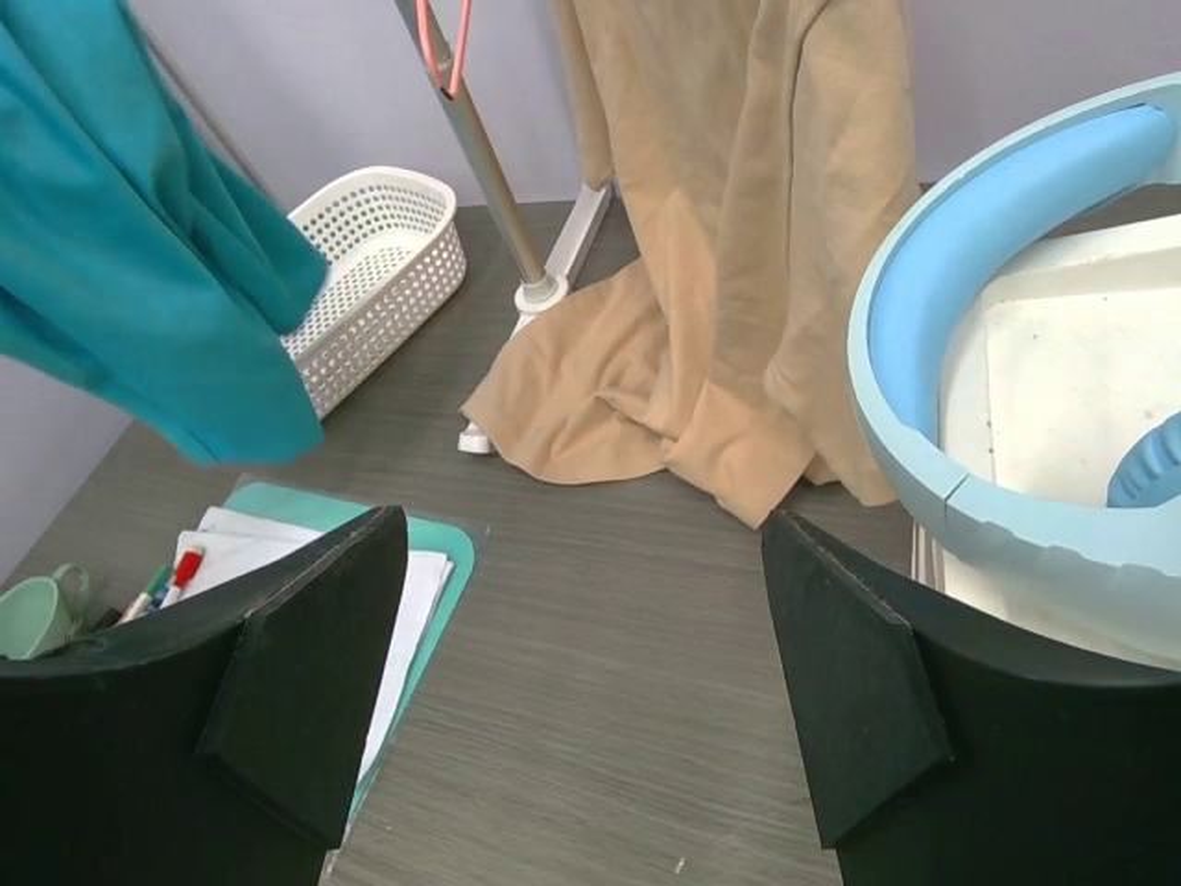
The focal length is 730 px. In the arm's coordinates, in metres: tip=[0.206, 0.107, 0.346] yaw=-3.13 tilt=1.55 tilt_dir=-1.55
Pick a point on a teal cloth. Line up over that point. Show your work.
Teal cloth: pixel (157, 277)
Going straight down, the gripper lands at: (779, 836)
Gap right in the picture ≈ -0.281 m
Gap up in the picture ≈ 0.254 m
Picture right, in the arm's axes = (cos(yaw), sin(yaw)) = (cos(-3.13), sin(-3.13)) = (-1.000, -0.012)
Picture up, in the arm's axes = (-sin(yaw), cos(yaw)) = (0.012, -1.000)
Move = gap right · picture right + gap up · picture up = -0.281 · (-1.000, -0.012) + 0.254 · (0.012, -1.000) = (0.284, -0.251) m
Goal = tip + move = (0.206, 0.107) + (0.284, -0.251) = (0.490, -0.144) m
Distance to move = √(0.284² + (-0.251)²) = 0.379 m
Already lined up (within 0.02 m)? 0.379 ≥ 0.02, so no
